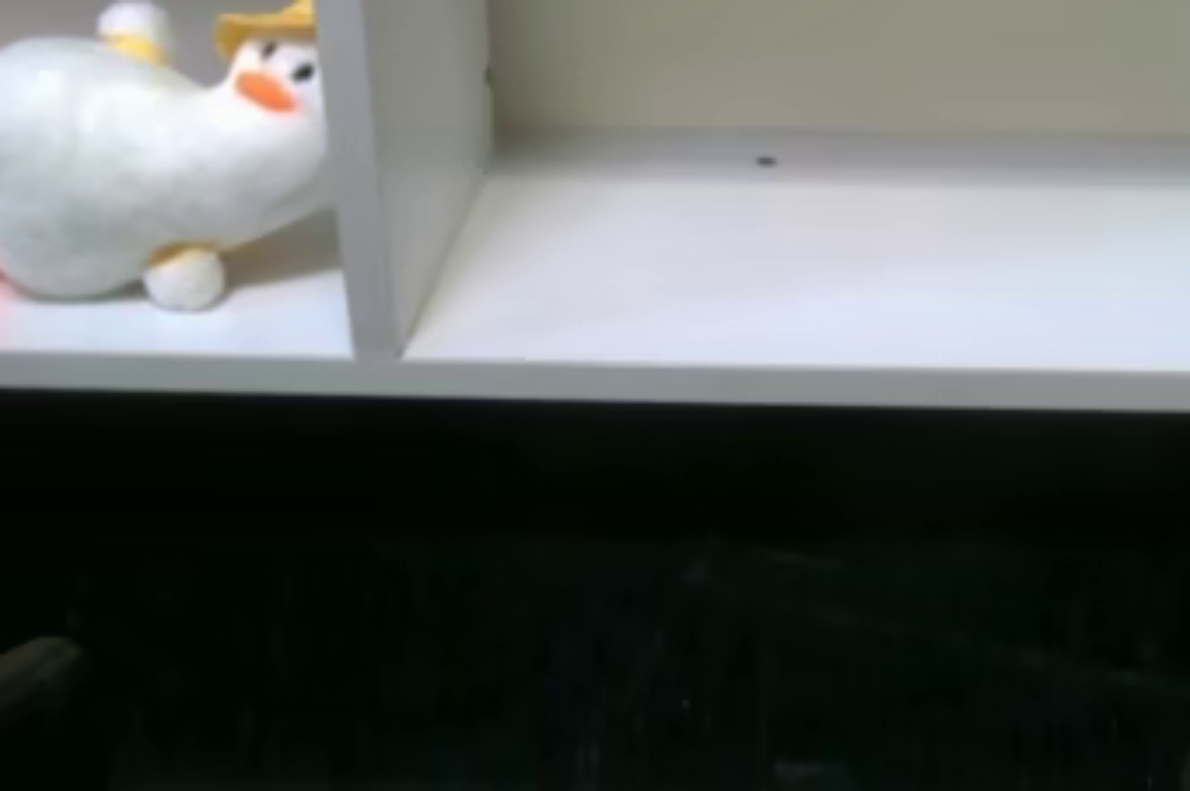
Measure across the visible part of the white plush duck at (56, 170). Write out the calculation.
Physical size ≈ 7.3 cm
Opposite edges: (54, 41), (59, 296)
Size in the image = √((59 − 54)² + (296 − 41)²) = 255 px
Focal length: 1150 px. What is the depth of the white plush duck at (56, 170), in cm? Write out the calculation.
Depth = focal length × physical size / size in the image = 1150 × 7.3 / 255 = 32.9 cm
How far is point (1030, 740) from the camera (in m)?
0.311
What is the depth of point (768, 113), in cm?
46.8
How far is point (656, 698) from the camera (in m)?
0.327
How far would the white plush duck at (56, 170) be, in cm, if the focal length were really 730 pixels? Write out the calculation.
Depth = focal length × physical size / size in the image = 730 × 7.3 / 255 = 20.9 cm
